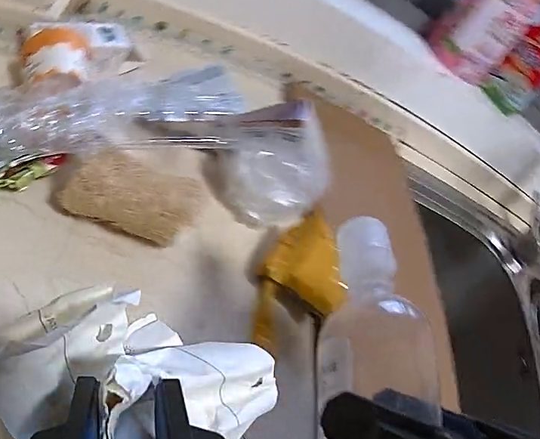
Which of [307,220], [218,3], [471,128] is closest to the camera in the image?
[307,220]

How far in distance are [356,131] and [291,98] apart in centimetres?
8.8

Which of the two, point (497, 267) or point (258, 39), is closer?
point (258, 39)

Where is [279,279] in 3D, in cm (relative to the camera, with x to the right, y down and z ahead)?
(0.7, 4.0, 31.5)

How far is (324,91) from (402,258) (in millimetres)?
222

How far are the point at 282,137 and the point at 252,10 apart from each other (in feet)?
0.71

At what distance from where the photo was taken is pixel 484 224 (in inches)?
25.20

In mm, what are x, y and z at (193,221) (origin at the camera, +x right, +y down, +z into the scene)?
(-54, 1, 327)

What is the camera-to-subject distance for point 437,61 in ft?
1.92

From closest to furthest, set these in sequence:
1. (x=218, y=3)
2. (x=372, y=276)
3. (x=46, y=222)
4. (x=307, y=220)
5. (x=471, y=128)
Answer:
(x=372, y=276) < (x=46, y=222) < (x=307, y=220) < (x=218, y=3) < (x=471, y=128)

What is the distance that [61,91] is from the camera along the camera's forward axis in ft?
0.93

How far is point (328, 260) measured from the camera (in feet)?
1.07

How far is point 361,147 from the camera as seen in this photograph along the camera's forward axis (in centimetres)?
51.7

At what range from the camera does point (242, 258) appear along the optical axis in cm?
33.1

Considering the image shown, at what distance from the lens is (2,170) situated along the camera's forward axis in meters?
0.26

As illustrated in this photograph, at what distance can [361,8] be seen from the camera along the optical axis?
54.1 cm

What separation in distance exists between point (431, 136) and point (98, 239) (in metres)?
0.49

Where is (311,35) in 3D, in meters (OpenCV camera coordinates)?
(0.057, -0.208, 0.507)

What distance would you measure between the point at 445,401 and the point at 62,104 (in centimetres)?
37.3

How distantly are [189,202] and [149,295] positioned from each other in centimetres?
6.5

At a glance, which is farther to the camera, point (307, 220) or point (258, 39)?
point (258, 39)

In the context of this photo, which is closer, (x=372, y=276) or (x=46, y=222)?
(x=372, y=276)

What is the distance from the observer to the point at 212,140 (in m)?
0.34
